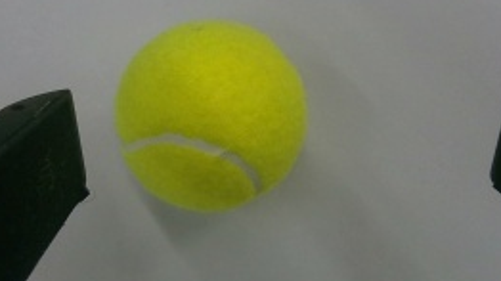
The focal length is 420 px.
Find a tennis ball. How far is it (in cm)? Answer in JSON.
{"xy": [211, 96], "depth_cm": 11.9}
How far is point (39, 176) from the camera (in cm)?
7.4
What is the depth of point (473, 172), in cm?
17.2
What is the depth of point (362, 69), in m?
0.187
